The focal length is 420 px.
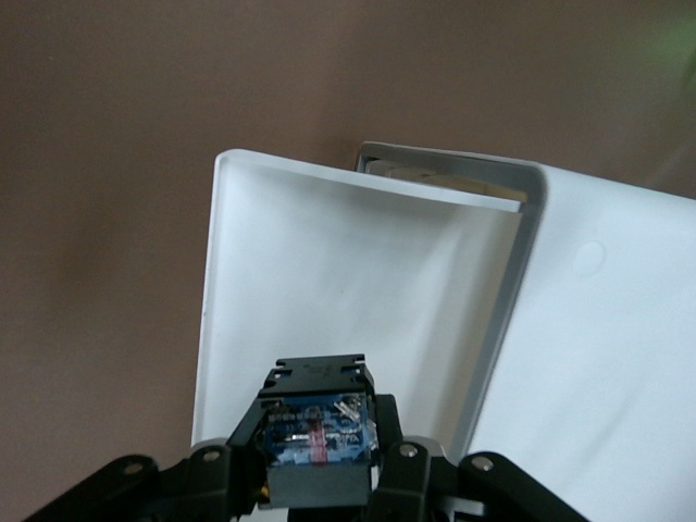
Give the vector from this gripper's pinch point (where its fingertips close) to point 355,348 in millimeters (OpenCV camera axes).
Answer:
(13, -10, 82)

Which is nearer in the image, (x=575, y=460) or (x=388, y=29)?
(x=575, y=460)

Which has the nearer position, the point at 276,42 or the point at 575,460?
the point at 575,460

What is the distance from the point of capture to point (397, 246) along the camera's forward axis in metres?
0.229

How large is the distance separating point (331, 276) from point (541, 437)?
0.134m

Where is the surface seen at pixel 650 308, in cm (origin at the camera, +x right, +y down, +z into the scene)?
(14.2, 2.2, 19.7)

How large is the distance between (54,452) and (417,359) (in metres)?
0.442

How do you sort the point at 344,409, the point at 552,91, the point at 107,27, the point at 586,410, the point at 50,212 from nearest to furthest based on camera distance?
the point at 344,409 < the point at 586,410 < the point at 107,27 < the point at 50,212 < the point at 552,91

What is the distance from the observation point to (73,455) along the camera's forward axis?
1.525 ft

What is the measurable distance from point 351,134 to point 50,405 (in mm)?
424

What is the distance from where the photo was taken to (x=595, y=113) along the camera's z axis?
47.9 centimetres

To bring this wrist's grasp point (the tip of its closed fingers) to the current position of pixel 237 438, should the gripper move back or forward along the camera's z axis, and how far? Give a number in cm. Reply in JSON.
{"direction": "back", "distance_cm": 3.8}

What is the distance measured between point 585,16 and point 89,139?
20.04 inches

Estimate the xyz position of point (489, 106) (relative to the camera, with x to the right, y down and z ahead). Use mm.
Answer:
(149, -167, 447)

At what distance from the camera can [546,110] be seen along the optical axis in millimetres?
464

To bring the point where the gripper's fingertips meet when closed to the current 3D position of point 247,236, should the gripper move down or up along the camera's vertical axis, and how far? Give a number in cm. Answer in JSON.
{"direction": "up", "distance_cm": 7.2}

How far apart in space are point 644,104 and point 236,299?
1.742 feet

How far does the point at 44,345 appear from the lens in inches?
16.50

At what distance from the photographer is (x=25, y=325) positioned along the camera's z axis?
409 millimetres

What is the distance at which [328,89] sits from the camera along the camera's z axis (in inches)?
15.89

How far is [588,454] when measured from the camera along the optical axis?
22.5cm

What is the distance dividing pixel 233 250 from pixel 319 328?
2.57 inches

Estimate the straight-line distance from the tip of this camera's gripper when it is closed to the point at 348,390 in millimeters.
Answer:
36

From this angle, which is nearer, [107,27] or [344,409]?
[344,409]

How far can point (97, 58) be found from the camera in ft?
1.155

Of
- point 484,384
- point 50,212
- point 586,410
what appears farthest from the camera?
point 50,212

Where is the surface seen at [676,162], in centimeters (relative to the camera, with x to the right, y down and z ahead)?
(41.1, -12.6, 52.5)
